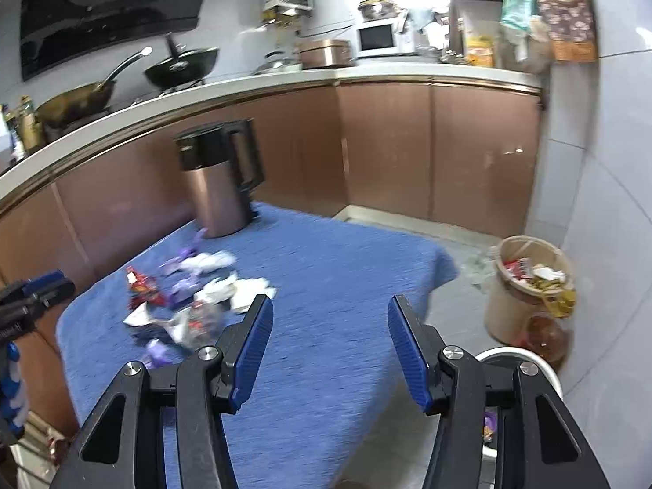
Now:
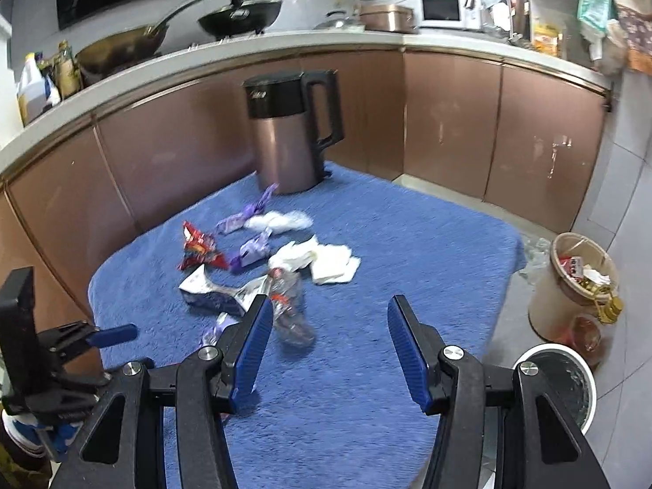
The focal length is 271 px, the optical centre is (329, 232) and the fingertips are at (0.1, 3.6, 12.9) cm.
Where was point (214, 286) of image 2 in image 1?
[153, 320]
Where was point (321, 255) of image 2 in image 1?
[241, 288]
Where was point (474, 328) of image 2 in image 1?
[379, 342]
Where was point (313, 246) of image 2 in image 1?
[233, 281]
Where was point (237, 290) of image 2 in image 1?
[169, 321]
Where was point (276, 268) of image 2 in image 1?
[198, 301]
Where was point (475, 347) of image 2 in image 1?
[380, 359]
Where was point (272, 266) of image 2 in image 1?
[196, 299]
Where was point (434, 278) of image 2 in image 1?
[342, 300]
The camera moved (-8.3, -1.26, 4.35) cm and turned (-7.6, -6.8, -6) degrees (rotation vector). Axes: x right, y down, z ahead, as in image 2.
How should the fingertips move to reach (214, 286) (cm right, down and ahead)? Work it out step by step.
Same point in image 1: (153, 320)
Lens distortion: too large to triangulate
Estimated depth ≈ 31.5 cm
Right of the camera ≈ -14.6 cm
Down from the camera ≈ 6.8 cm
From the fingertips = (right, down, depth) − fingertips = (-14.6, 6.8, 31.5) − (0.1, 3.6, 12.9) = (-14.7, 3.2, 18.6) cm
Would closing now pinch that exact spot? no
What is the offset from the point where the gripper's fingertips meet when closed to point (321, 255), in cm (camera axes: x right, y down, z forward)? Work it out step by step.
Same point in image 1: (241, 288)
Lens distortion: too large to triangulate
Estimated depth ≈ 37.4 cm
Right of the camera = (x − centre x) × depth ÷ focal length = (321 − 329) × 37.4 ÷ 271 = -1.1 cm
Down from the camera = (y − centre y) × depth ÷ focal length = (255 − 232) × 37.4 ÷ 271 = 3.2 cm
From the fingertips = (right, down, depth) − fingertips = (-1.1, 3.2, 37.4) − (0.1, 3.6, 12.9) = (-1.2, -0.4, 24.5) cm
Would closing now pinch that exact spot? no
